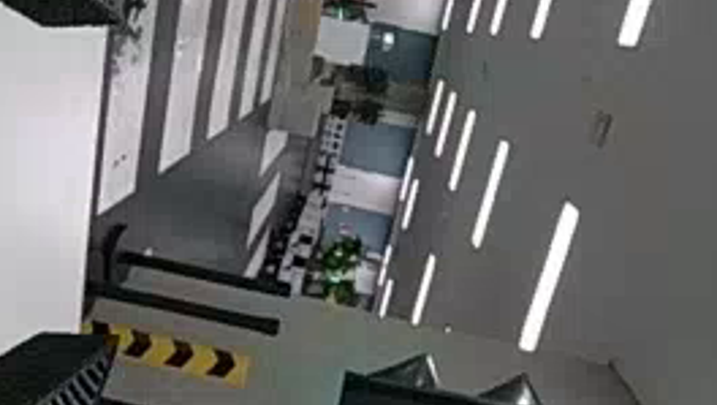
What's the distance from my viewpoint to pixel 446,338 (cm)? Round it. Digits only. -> 325
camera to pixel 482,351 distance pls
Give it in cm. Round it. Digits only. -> 321
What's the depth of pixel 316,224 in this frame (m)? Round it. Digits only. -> 12.15
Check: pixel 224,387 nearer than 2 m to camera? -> No.
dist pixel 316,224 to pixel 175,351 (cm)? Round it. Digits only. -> 960
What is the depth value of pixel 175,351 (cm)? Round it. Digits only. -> 255
